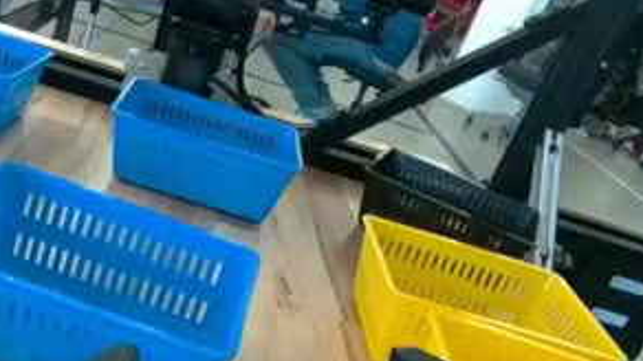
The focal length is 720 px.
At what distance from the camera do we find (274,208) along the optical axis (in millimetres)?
631

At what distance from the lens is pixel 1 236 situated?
0.378 meters

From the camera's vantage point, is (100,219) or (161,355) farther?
(100,219)

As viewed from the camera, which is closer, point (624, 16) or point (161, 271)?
point (161, 271)

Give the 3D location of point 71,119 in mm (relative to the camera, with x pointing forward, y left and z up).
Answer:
(644, 232, 57)

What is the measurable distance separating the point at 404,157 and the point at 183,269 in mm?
374

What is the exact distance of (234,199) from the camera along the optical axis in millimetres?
574

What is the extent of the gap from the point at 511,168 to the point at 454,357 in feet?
1.384

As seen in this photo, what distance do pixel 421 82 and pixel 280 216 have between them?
0.795ft

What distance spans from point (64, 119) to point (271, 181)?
0.708 ft

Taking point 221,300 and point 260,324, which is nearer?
point 221,300

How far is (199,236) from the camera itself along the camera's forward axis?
39.0cm

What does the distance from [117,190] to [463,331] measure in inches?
11.22

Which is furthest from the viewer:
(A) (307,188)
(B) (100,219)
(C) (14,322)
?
(A) (307,188)

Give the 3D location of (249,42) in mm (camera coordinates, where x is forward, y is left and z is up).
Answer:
(718, 73, 135)

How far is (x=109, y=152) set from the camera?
604 millimetres

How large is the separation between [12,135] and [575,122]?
1.813 ft

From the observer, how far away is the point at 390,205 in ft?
2.129

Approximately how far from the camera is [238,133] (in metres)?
0.654

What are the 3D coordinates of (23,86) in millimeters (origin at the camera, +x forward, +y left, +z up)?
(572, 247, 79)

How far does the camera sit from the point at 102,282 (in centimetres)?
39.5

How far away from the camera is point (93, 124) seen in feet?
2.139

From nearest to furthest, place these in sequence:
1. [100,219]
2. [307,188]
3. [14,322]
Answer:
1. [14,322]
2. [100,219]
3. [307,188]
